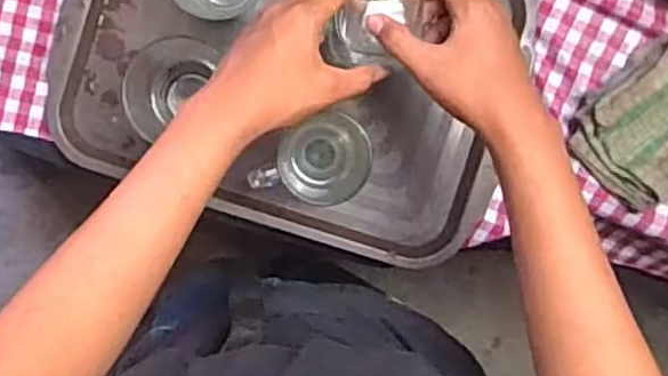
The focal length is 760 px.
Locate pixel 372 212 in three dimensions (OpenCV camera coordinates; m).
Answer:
(0.037, 0.023, 0.740)

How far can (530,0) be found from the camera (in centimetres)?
72.6

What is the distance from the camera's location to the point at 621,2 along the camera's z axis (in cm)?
69.6

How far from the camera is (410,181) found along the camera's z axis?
750 mm

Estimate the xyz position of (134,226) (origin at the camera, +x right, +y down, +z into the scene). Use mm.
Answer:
(-120, 23, 451)

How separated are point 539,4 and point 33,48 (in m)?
0.488

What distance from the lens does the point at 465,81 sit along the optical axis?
0.508m

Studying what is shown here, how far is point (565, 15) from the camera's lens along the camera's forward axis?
721 millimetres

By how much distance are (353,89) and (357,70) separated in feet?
0.046

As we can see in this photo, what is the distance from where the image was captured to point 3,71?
719 mm

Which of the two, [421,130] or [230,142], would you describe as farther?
[421,130]

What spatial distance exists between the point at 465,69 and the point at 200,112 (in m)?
0.179

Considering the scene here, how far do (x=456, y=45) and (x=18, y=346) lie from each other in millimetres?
329

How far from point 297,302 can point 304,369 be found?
169 millimetres

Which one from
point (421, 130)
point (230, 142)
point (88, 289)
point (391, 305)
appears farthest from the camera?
point (421, 130)

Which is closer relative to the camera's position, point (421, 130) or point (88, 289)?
point (88, 289)

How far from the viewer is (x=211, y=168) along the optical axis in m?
0.486

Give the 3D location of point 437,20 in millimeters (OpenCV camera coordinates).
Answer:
(79, -129, 578)

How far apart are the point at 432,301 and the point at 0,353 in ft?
3.590

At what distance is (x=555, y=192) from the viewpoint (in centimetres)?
49.7

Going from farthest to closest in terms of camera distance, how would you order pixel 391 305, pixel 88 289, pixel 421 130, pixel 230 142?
1. pixel 421 130
2. pixel 391 305
3. pixel 230 142
4. pixel 88 289

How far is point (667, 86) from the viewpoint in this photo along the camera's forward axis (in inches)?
27.25
